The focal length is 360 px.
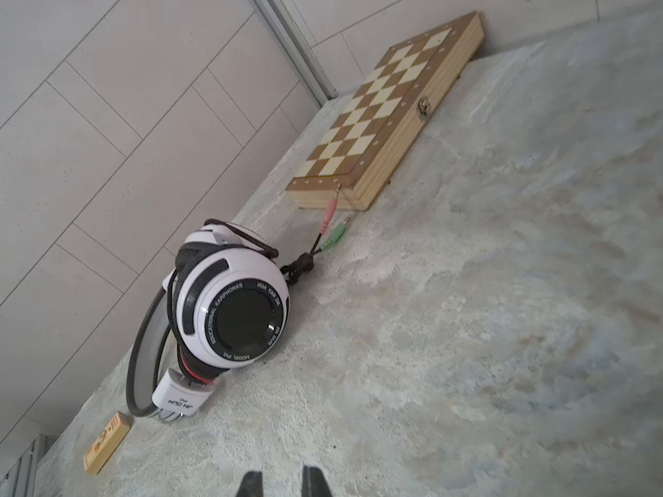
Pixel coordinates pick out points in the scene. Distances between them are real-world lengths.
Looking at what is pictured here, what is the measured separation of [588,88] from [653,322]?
0.624 ft

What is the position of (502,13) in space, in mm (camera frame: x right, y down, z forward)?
(172, -225, 428)

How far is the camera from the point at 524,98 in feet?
1.122

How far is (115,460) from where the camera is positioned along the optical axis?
0.347 meters

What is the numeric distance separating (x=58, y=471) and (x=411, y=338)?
48.5 cm

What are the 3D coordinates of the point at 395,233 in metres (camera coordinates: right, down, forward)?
(0.052, -0.010, 0.324)

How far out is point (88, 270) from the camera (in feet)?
1.685

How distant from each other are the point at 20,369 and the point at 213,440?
419 mm

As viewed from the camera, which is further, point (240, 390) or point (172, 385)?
point (240, 390)

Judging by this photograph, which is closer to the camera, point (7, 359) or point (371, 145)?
point (371, 145)

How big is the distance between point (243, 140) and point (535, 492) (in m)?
0.594

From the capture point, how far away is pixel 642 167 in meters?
0.240

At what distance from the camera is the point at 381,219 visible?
34.7cm

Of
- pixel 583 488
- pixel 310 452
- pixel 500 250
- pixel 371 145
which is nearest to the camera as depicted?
pixel 583 488

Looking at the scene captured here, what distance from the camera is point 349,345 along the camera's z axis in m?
0.272

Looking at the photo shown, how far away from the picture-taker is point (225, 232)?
298 millimetres

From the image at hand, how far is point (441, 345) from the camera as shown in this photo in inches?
9.09

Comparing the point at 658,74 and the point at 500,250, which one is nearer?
the point at 500,250

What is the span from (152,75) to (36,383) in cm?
48.0

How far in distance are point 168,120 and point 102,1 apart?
0.158 meters

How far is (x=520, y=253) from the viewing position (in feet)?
0.802

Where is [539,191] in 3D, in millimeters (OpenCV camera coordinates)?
(136, -34, 269)

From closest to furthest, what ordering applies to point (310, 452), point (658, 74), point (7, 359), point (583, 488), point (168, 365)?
1. point (583, 488)
2. point (310, 452)
3. point (658, 74)
4. point (168, 365)
5. point (7, 359)
